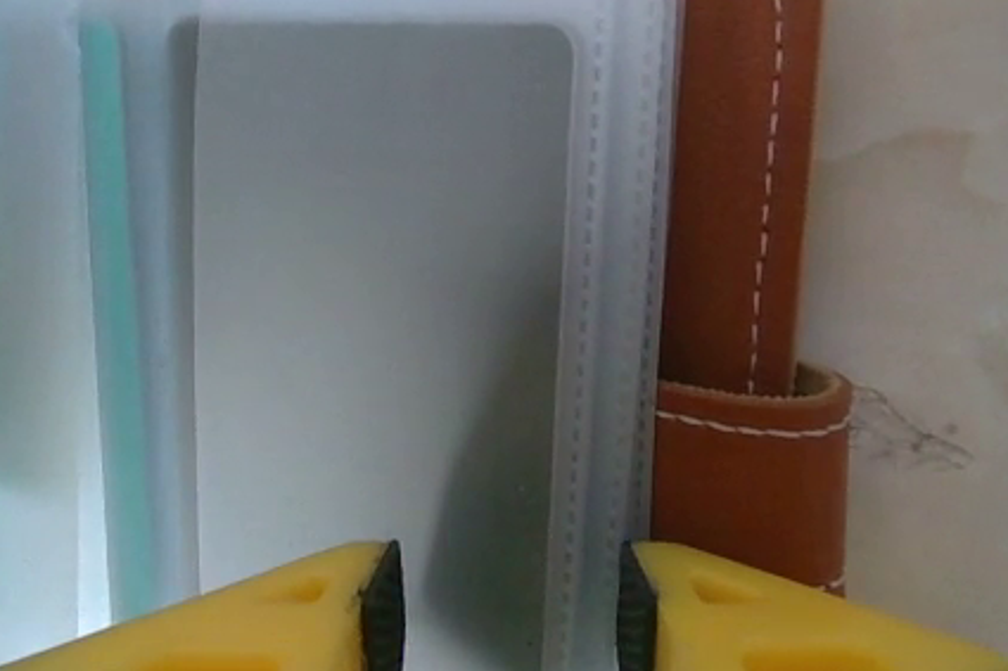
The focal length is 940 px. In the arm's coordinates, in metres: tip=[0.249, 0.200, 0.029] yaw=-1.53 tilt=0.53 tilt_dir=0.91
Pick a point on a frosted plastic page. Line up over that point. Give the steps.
Frosted plastic page: pixel (380, 167)
Going straight down, the gripper lands at: (517, 581)
Error right in the picture ≈ -0.014 m
Error up in the picture ≈ 0.043 m
Picture right, in the arm's axes = (cos(yaw), sin(yaw)) = (cos(-1.53), sin(-1.53)) = (0.041, -0.999)
Picture up, in the arm's axes = (-sin(yaw), cos(yaw)) = (0.999, 0.041)
Move = error right × picture right + error up × picture up = -0.014 × (0.041, -0.999) + 0.043 × (0.999, 0.041) = (0.042, 0.016) m
New position = tip + move = (0.249, 0.200) + (0.042, 0.016) = (0.291, 0.216) m
Length of the move = √(0.042² + 0.016²) = 0.045 m
Lined up already (within 0.02 m)? 0.045 ≥ 0.02, so no
